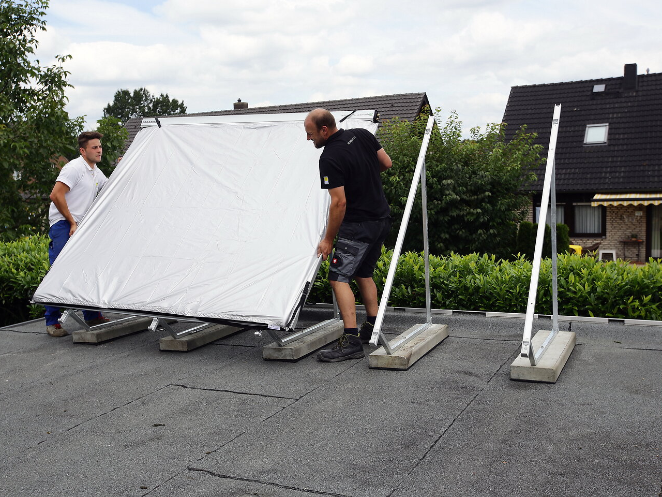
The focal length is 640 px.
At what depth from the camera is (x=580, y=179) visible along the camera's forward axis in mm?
19740

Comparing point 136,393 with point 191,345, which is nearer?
point 136,393

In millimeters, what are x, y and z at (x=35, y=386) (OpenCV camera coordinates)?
(-1943, 909, 4209)

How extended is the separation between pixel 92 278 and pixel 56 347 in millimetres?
751

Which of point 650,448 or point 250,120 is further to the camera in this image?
point 250,120

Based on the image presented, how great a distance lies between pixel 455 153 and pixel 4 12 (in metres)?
7.65

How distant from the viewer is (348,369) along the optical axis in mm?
4301

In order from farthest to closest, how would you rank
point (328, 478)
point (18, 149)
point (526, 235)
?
1. point (526, 235)
2. point (18, 149)
3. point (328, 478)

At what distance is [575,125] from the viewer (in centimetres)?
2104

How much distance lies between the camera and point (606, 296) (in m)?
5.48

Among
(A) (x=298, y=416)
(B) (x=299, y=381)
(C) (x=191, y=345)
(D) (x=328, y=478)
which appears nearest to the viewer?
(D) (x=328, y=478)

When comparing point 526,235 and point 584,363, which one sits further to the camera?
point 526,235

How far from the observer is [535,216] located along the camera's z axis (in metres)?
19.8

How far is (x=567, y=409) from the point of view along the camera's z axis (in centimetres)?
340

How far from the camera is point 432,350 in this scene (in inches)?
186

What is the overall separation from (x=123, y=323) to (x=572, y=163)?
58.0 feet

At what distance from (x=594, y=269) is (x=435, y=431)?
3.20 metres

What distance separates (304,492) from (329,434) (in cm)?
61

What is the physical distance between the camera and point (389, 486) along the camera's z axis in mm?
2605

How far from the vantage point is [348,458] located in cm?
289

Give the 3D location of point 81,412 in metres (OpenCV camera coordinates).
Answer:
(-1.42, 0.93, 3.65)

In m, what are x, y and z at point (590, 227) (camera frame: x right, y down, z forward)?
(8.24, -0.66, 20.40)

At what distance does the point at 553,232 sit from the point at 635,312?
1395 millimetres
